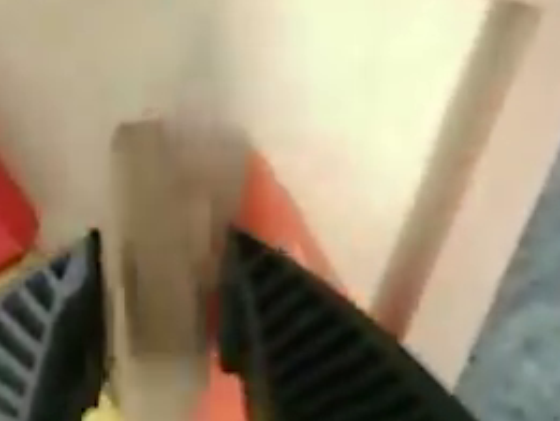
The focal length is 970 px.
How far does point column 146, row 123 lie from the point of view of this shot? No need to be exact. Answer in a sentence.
The distance between the lens and point column 146, row 123 is 12 centimeters.
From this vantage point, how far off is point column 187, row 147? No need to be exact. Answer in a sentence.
The camera sees point column 187, row 147 at a depth of 13 centimeters.
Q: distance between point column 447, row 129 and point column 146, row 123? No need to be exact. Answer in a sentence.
Between point column 447, row 129 and point column 146, row 123, the distance is 4 centimeters.
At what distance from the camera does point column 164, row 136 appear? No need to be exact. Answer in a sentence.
Looking through the camera, point column 164, row 136 is about 12 centimeters away.
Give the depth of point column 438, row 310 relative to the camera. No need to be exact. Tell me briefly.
Point column 438, row 310 is at a depth of 14 centimeters.
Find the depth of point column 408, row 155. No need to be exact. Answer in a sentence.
The photo places point column 408, row 155 at a depth of 13 centimeters.
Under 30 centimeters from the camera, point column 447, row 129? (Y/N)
Y
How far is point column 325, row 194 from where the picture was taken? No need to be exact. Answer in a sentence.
The camera is separated from point column 325, row 194 by 14 centimeters.
